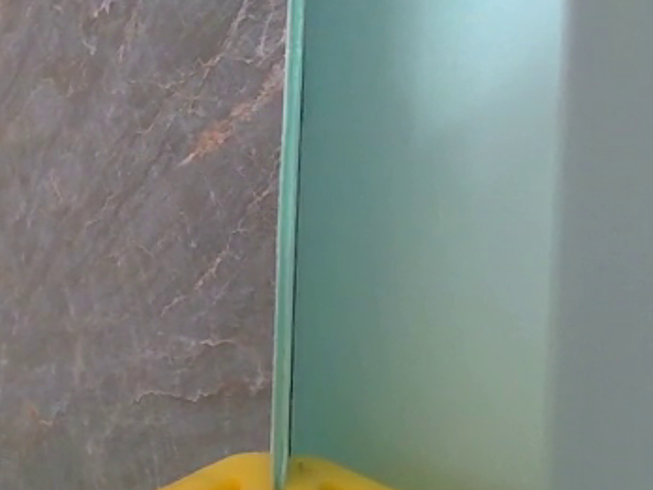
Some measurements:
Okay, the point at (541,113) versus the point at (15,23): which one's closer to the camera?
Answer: That would be the point at (541,113).
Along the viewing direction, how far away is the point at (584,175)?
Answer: About 86 mm from the camera.
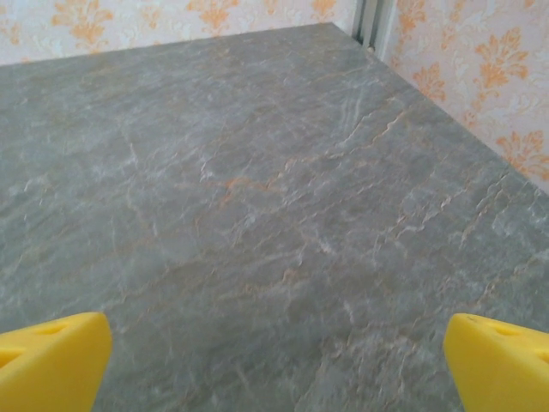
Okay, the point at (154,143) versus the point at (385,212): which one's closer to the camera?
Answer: That would be the point at (385,212).
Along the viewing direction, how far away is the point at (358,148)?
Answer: About 268 mm from the camera.
